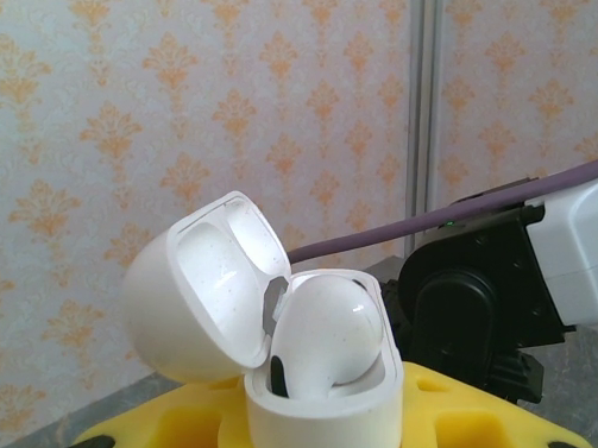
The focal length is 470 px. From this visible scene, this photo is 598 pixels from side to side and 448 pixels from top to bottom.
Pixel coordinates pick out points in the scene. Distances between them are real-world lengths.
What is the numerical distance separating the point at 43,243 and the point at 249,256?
434 millimetres

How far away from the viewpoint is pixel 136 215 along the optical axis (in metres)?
0.503

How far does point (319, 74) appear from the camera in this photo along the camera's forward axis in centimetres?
61.6

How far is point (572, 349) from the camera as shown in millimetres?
555

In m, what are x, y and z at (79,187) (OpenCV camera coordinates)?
(-0.211, -0.036, 0.459)

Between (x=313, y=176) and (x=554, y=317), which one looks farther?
(x=313, y=176)

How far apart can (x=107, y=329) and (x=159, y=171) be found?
179 millimetres

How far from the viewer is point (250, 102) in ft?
1.837

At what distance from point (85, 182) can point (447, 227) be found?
376mm

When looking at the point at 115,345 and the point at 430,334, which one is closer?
the point at 430,334

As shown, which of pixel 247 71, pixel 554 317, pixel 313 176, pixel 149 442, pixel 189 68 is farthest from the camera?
pixel 313 176

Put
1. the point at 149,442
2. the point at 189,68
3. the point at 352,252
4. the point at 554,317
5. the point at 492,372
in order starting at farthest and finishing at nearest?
1. the point at 352,252
2. the point at 189,68
3. the point at 492,372
4. the point at 554,317
5. the point at 149,442

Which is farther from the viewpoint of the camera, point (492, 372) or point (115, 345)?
point (115, 345)

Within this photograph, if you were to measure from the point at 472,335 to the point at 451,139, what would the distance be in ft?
2.000

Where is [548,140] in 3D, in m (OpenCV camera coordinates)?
(0.348, -0.116, 0.628)

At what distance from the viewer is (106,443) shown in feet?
0.205

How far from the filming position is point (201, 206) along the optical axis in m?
0.550

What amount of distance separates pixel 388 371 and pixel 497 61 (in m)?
0.699

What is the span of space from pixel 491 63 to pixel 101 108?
20.70 inches

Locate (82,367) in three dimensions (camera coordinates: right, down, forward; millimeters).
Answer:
(-227, 151, 505)

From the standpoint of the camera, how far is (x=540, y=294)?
0.182 metres

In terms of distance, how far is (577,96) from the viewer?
586 millimetres

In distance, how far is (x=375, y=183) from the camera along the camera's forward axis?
0.748m
